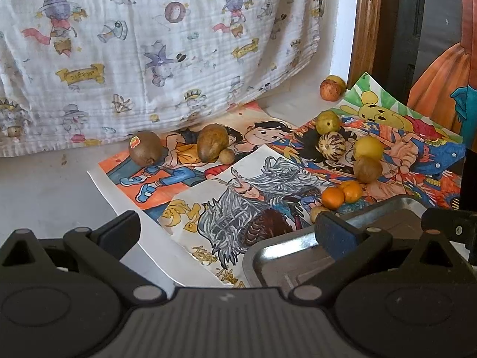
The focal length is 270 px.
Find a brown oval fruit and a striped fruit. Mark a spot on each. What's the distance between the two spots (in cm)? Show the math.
Brown oval fruit: pixel (212, 143), depth ≈ 44.7 cm
Striped fruit: pixel (332, 144), depth ≈ 45.7 cm
Gap across the image ≈ 20.9 cm
Depth gap = 45.7 - 44.7 = 1.0 cm
Straight-line distance = √(gap across the image² + depth gap²) = √(20.9² + 1.0²) = 20.9 cm
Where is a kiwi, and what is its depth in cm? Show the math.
Position in the image: (145, 147)
Edges: (130, 156), (161, 141)
Apparent size = √((161 - 130)² + (156 - 141)²) = 34 px
Physical size ≈ 5.7 cm
Distance from the camera = focal length · physical size / apparent size = 270 · 5.7 / 34 = 45.3 cm
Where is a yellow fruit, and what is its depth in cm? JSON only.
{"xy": [368, 148], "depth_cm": 44.1}
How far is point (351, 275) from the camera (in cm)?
6.5
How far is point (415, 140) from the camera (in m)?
0.493
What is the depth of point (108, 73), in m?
0.368
